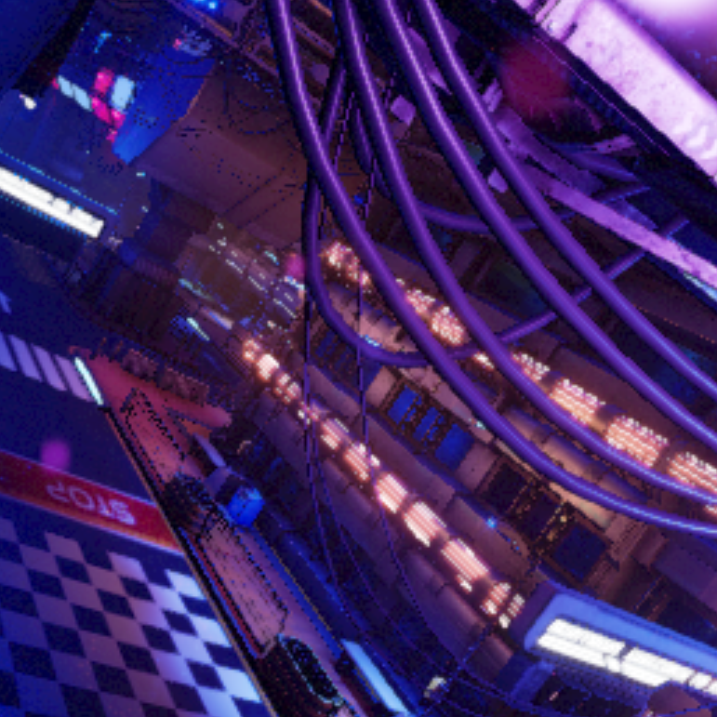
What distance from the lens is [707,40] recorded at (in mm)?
4144

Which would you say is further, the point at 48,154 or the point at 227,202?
the point at 48,154

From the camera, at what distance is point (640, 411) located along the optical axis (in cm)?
2188

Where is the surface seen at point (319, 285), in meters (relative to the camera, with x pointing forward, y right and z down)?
(6.27, -0.32, -0.51)

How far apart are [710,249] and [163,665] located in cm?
1449

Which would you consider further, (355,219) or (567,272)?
(567,272)

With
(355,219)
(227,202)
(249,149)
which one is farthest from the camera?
(227,202)

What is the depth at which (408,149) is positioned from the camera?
26451 mm

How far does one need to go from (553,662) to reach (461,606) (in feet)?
37.5

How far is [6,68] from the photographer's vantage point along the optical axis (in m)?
18.8

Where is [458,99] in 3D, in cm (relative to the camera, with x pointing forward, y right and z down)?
(515, 51, -145)

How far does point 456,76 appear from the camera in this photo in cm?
505

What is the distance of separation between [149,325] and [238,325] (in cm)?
1857

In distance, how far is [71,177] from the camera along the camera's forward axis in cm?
6733

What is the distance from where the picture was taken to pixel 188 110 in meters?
39.7

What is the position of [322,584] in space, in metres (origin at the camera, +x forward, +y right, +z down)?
(26.81, -1.30, 6.70)

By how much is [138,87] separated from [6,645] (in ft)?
124

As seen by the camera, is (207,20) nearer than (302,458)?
No

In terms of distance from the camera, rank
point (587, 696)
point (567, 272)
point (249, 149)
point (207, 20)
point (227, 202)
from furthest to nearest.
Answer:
point (227, 202), point (249, 149), point (207, 20), point (567, 272), point (587, 696)

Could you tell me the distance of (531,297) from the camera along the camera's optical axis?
1042 inches

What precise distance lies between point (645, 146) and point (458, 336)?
20326 millimetres

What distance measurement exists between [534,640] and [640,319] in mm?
6210

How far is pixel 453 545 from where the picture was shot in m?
22.9
